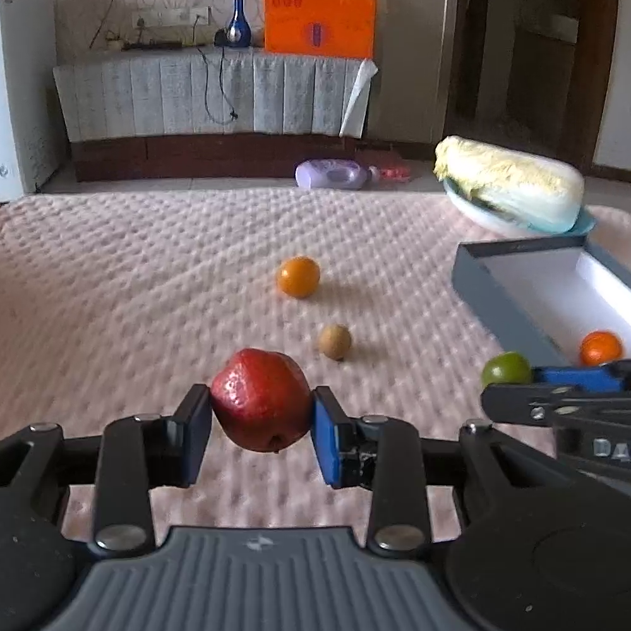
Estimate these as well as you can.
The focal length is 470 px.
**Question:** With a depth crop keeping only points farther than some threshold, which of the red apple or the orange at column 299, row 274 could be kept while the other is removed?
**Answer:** the orange

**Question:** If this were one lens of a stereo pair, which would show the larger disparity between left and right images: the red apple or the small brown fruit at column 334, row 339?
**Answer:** the red apple

